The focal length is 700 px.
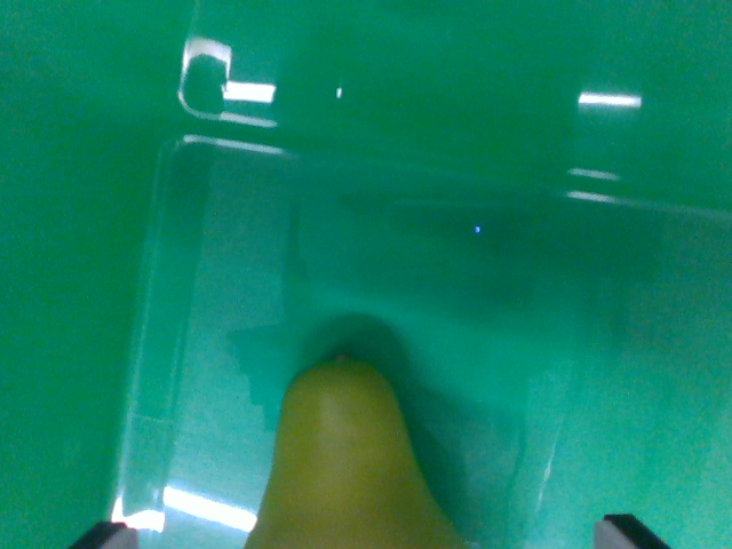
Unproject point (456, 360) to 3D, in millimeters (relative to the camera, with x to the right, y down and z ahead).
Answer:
(25, 23, 203)

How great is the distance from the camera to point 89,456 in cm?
19.6

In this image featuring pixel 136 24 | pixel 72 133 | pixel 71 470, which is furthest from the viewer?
pixel 71 470

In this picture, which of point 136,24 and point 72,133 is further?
point 72,133

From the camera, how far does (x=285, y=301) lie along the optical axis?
203 millimetres

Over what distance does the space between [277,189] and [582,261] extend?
89 millimetres

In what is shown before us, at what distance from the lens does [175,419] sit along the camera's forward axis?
0.680ft

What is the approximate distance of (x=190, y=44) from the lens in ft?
0.484

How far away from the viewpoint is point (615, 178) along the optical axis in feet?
0.618

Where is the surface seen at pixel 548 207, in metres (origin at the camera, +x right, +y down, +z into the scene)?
(0.050, -0.021, 0.197)

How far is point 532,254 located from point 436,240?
27mm

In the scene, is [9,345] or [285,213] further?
[285,213]

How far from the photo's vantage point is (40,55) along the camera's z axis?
0.466 ft

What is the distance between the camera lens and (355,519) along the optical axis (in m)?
0.161

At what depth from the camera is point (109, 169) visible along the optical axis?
0.590ft

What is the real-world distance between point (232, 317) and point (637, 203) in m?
0.119

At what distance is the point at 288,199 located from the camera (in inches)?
7.86

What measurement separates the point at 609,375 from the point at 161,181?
13.9 centimetres

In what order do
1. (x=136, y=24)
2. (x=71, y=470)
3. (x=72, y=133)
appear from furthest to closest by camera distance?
(x=71, y=470) → (x=72, y=133) → (x=136, y=24)

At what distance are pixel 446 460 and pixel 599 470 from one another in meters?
0.044

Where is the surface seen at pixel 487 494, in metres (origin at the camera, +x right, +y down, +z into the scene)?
(0.034, 0.062, 0.206)

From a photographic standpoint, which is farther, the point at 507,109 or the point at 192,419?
the point at 192,419

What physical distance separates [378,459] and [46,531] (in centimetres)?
8.9
